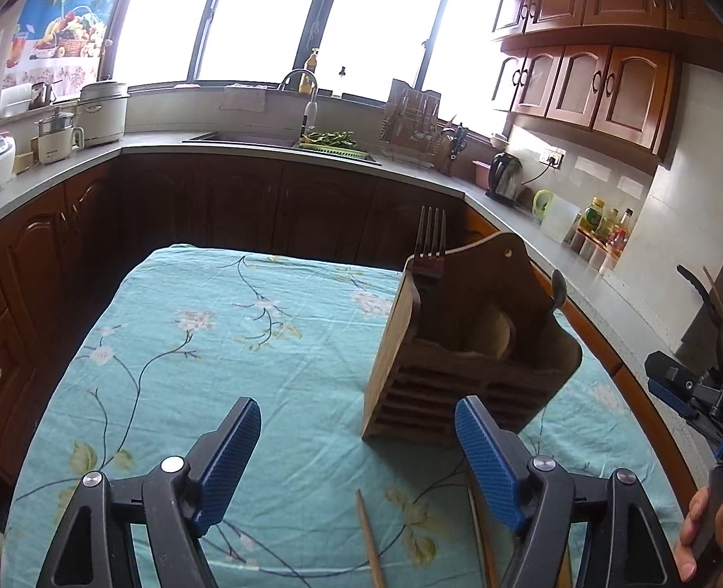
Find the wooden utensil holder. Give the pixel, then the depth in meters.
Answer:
[460,372], 0.200 meters

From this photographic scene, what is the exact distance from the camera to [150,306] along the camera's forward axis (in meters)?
0.311

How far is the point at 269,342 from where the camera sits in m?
0.312

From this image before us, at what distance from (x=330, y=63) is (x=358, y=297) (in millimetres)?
1602

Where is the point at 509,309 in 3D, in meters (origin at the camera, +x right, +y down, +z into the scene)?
(0.120, 0.011, 0.237)

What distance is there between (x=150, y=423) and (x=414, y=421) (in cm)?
21.6

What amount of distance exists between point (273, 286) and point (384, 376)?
23.1cm

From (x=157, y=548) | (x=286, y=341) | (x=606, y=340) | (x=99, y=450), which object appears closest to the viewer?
(x=157, y=548)

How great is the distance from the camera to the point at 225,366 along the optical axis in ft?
0.892

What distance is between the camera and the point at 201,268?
15.49 inches

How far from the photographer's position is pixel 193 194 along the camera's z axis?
1056 mm

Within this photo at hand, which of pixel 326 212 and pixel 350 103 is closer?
pixel 326 212

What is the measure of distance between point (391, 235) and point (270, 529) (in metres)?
1.144

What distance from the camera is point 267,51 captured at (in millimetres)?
1274

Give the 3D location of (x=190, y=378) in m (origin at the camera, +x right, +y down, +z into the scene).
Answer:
(-0.155, 0.074, 0.249)

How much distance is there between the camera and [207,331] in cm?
30.4

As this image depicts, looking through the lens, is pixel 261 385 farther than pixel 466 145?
No

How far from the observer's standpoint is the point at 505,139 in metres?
1.749
